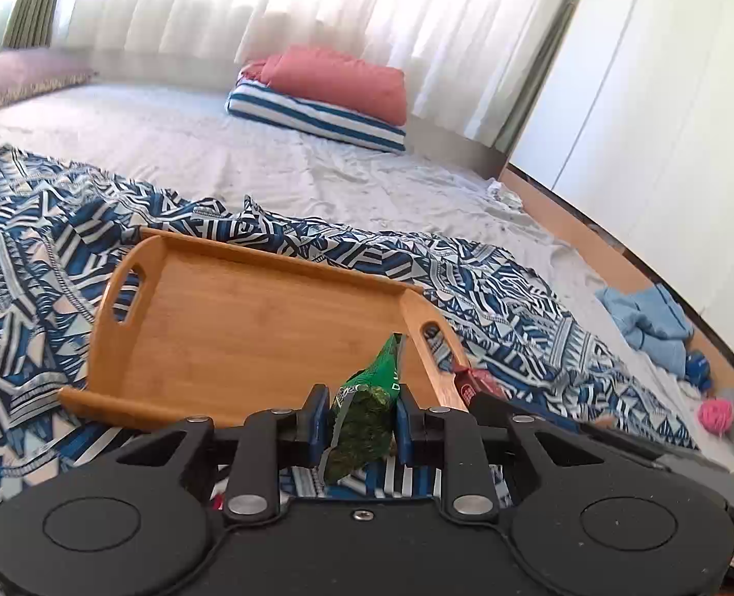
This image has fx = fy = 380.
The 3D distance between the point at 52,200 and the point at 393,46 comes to 150.8cm.
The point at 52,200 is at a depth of 40.0cm.
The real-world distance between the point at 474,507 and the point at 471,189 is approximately 140.6cm.
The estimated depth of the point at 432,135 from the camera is 169.0cm.
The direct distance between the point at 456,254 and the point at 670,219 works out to 78.7cm.
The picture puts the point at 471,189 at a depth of 134.4cm.
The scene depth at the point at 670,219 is 89.6cm.
